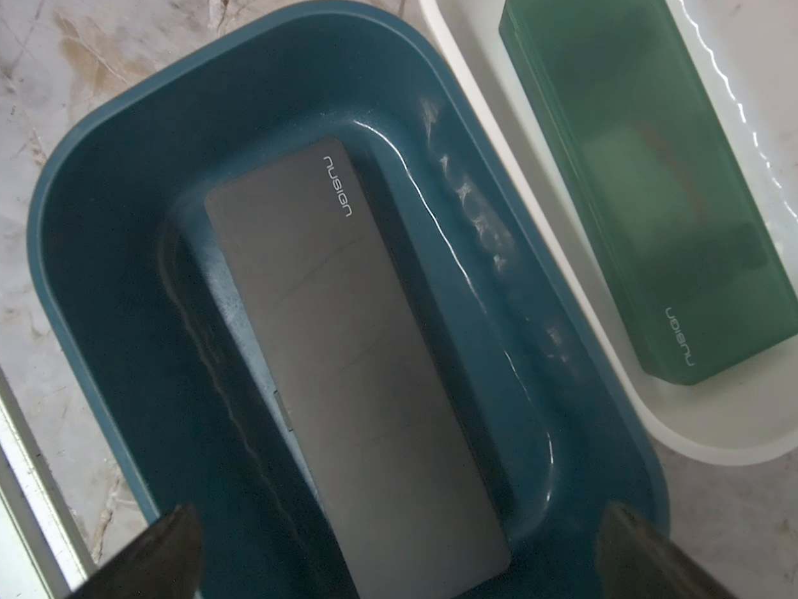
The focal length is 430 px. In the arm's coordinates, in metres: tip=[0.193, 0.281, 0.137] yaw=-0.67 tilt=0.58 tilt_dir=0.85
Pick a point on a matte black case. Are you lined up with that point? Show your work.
Matte black case: pixel (363, 384)
Spot straight below the gripper: (395, 435)
Offset right in the image ~ -0.015 m
Offset up in the image ~ 0.020 m
Image right, in the arm's axes = (cos(yaw), sin(yaw)) = (cos(-0.67), sin(-0.67)) = (0.784, -0.621)
Image up, in the arm's axes = (-sin(yaw), cos(yaw)) = (0.621, 0.784)
Move = offset right * image right + offset up * image up = -0.015 * (0.784, -0.621) + 0.020 * (0.621, 0.784) = (0.001, 0.025) m
Target = tip + move = (0.193, 0.281) + (0.001, 0.025) = (0.194, 0.306) m
Distance to move = sqrt(0.001**2 + 0.025**2) = 0.025 m
Lined up (within 0.02 m)? 0.025 >= 0.02, so no
